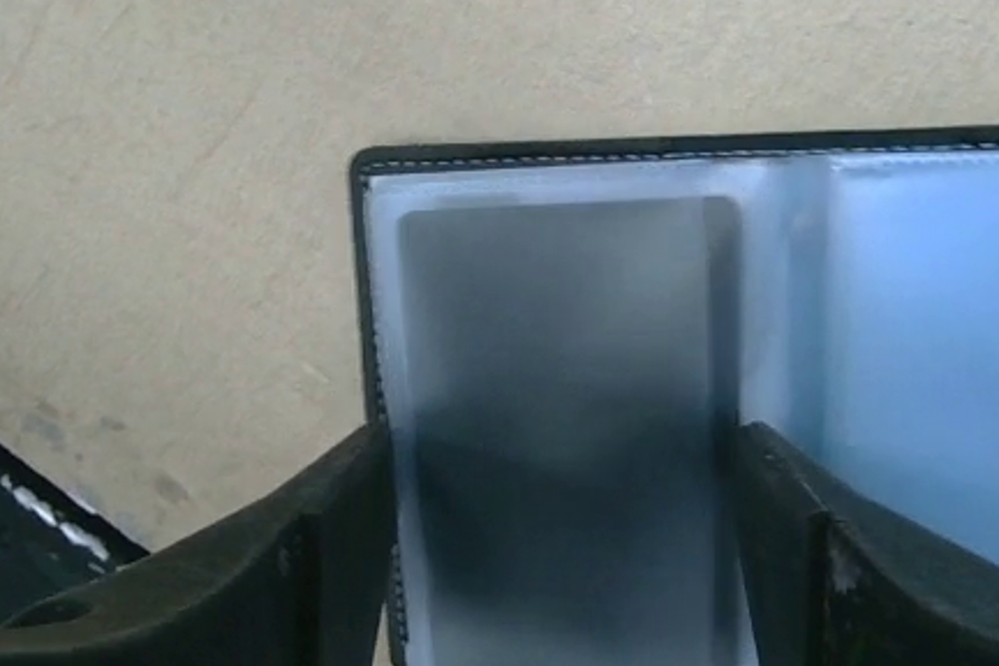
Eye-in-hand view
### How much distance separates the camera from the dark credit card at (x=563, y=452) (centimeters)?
15.0

